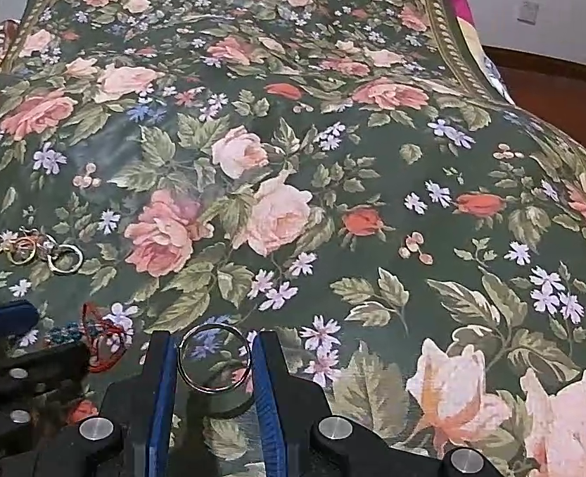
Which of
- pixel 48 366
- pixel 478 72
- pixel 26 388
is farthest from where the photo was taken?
pixel 478 72

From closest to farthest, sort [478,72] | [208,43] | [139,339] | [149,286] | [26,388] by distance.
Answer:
[26,388]
[139,339]
[149,286]
[208,43]
[478,72]

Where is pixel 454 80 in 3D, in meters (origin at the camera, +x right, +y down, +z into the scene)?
(0.217, -0.200, 0.515)

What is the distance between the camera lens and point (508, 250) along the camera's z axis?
16.7cm

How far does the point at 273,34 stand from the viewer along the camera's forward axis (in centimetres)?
52.8

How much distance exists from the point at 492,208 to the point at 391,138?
6.7 cm

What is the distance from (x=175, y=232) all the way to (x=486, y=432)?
0.187 m

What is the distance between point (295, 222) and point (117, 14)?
0.572 meters

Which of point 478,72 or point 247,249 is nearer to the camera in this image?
point 247,249

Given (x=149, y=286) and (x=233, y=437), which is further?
(x=149, y=286)

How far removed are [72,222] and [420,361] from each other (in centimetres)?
21.3

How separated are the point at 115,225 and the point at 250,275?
0.334ft

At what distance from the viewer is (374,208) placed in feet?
0.612

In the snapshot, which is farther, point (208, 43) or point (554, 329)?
point (208, 43)

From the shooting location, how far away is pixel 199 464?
0.120 meters

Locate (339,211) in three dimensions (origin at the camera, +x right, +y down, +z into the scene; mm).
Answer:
(21, -12, 195)

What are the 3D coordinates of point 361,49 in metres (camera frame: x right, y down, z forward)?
(0.105, -0.261, 0.567)

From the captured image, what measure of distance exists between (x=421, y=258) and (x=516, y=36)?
5.824ft

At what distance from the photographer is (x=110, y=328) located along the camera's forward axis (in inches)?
7.85

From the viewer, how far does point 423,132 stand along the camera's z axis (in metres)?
0.230

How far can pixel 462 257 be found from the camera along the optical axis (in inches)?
6.54

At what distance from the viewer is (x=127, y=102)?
0.289 meters

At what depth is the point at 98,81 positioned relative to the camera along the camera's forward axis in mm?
314
